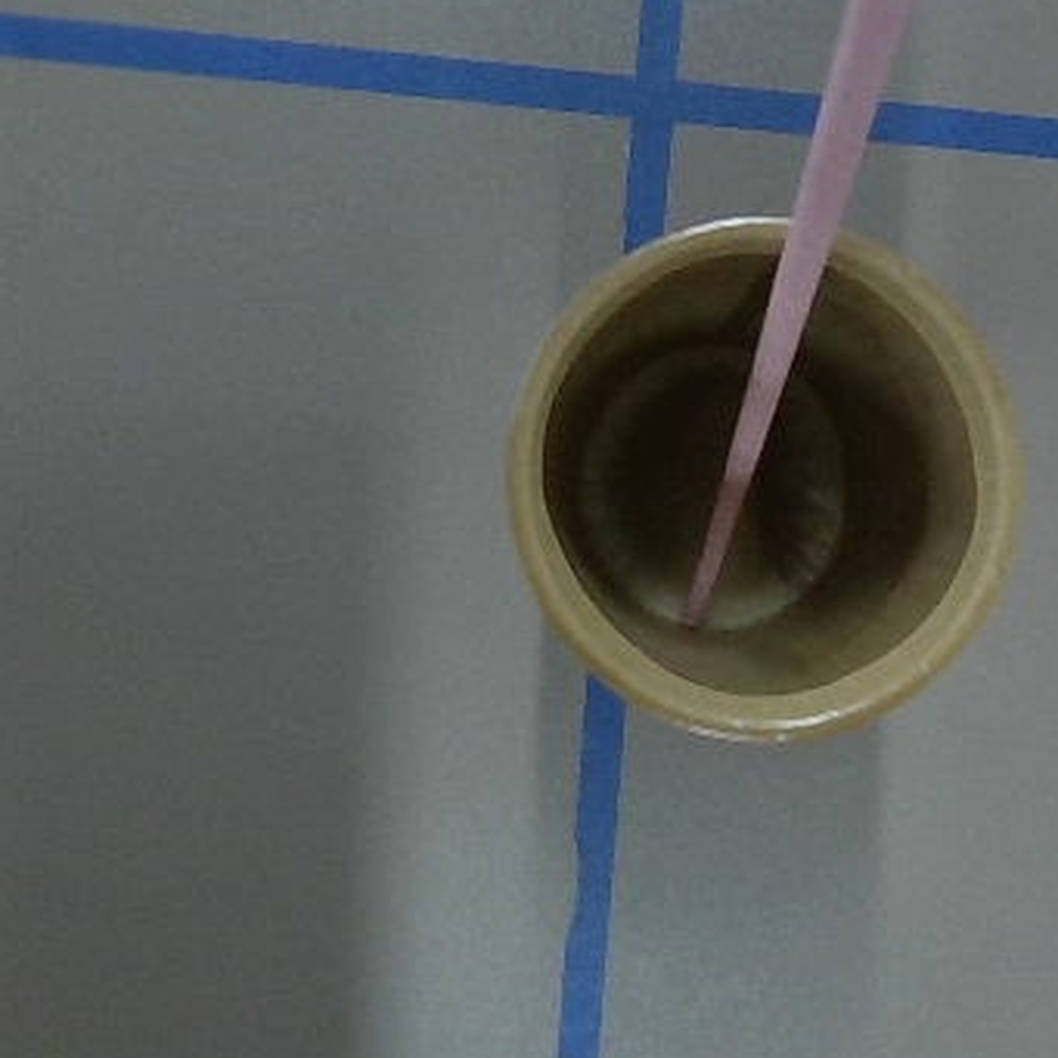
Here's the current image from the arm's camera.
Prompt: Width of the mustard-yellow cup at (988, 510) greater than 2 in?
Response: yep

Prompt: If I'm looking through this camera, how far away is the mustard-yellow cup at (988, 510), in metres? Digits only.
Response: 0.230

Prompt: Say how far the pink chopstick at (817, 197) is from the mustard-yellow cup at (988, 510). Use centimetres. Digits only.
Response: 5.9

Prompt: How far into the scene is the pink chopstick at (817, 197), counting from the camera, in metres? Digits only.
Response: 0.206

